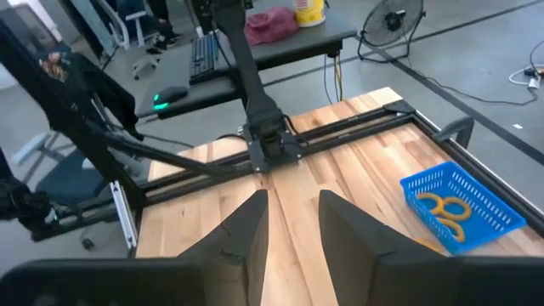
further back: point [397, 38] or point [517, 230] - point [397, 38]
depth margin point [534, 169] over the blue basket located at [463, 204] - 0.97 m
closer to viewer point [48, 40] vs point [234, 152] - point [234, 152]
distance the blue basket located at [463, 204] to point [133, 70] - 4.12 m
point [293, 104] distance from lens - 2.46 m
